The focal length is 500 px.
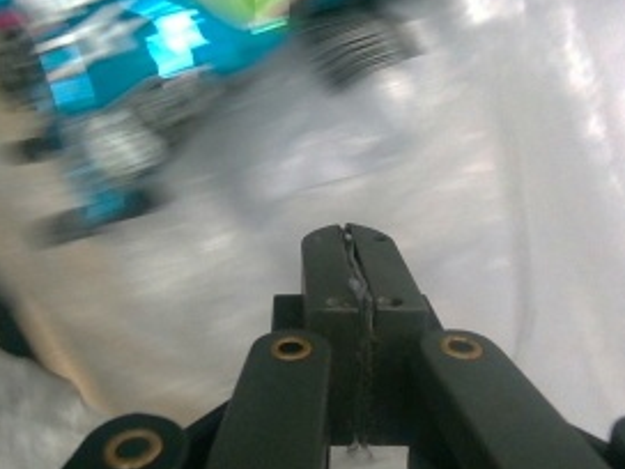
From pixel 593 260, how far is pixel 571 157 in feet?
0.132

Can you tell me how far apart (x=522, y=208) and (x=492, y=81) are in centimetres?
4.8

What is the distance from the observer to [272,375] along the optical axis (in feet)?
0.213

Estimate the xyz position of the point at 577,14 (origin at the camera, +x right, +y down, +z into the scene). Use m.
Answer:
(0.093, -0.077, 0.178)

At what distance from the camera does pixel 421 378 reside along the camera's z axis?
70mm

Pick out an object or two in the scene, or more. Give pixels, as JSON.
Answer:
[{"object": "bag", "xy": [168, 37]}]

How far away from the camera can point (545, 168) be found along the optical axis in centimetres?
18.6

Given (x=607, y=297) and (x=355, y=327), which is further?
(x=607, y=297)

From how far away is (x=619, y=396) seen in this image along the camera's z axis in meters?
0.192

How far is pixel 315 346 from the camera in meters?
0.071

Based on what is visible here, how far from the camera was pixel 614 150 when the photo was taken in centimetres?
18.3

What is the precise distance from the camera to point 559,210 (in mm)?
189

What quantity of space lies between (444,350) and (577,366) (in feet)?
0.505

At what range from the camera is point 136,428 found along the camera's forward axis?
5.7cm

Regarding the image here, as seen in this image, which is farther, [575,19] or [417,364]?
[575,19]

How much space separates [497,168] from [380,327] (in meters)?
0.131

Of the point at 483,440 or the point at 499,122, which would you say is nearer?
the point at 483,440

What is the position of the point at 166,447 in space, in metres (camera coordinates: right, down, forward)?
(-0.016, 0.024, 0.055)
